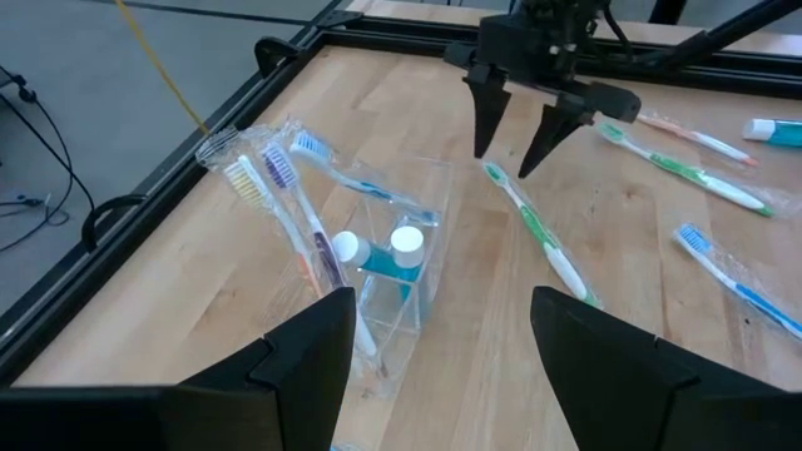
1. If the wrist camera were rolled a half turn about its viewing axis before the shot, which side of the white-bristled toothbrush located at column 549, row 244 would the white cap located at column 407, row 237 appear on, right or left?
right
2. If you trim the photo inward from its right edge, which gets cut off first, the white-bristled toothbrush located at column 549, row 244 or the white cap located at column 407, row 237?
the white-bristled toothbrush
